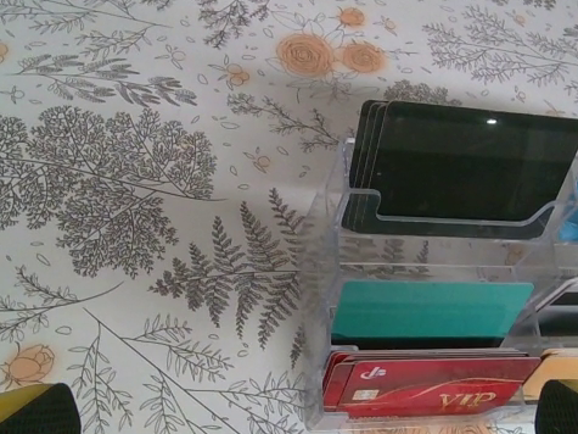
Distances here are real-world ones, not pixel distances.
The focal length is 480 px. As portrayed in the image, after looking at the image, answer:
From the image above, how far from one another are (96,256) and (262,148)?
0.114 m

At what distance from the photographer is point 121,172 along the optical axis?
0.270 m

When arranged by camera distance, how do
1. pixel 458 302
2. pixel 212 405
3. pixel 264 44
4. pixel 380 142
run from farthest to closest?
1. pixel 264 44
2. pixel 212 405
3. pixel 458 302
4. pixel 380 142

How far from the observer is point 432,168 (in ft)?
0.611

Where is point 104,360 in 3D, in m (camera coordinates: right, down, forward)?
(-0.088, 0.068, 0.225)

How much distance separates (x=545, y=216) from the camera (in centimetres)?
20.5

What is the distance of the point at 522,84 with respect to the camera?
0.355 metres

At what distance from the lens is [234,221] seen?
0.878 ft

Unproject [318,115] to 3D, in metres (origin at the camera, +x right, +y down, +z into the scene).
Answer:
(0.019, -0.066, 0.310)

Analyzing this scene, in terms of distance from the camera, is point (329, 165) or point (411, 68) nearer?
point (329, 165)

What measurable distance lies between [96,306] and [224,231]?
0.250 ft

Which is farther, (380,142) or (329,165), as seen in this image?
(329,165)

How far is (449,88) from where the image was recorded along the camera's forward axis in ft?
1.117

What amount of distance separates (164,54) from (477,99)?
0.220 meters

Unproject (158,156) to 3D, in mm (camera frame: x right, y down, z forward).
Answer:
(-76, -35, 278)

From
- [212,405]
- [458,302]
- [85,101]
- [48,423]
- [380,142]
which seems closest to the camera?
[48,423]

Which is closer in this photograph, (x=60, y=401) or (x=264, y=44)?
(x=60, y=401)

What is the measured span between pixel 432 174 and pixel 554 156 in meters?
0.053

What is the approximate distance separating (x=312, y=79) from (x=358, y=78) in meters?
0.033

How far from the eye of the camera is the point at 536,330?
0.690 ft

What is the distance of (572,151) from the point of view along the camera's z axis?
0.193 m

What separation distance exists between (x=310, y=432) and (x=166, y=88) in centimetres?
21.7

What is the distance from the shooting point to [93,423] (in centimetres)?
21.3
